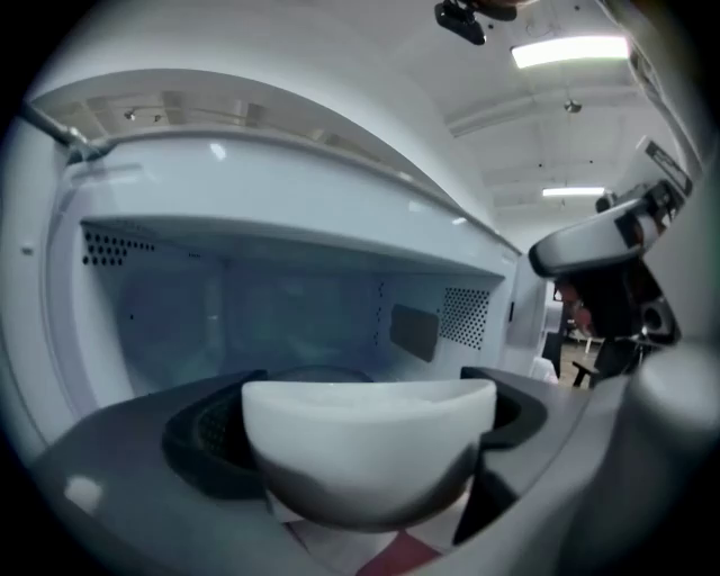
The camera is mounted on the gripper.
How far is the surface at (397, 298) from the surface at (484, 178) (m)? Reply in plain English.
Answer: I get 4.6 m.
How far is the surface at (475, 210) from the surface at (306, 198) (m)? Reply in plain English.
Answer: I get 3.5 m.
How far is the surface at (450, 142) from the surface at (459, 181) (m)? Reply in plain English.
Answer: I get 0.7 m.
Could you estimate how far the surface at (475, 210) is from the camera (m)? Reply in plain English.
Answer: It's 2.6 m away.
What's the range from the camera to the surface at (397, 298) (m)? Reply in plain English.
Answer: It's 0.3 m away.
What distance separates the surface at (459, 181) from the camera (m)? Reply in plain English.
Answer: It's about 2.1 m away.
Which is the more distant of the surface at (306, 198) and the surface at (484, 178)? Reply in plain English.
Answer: The more distant is the surface at (484, 178).
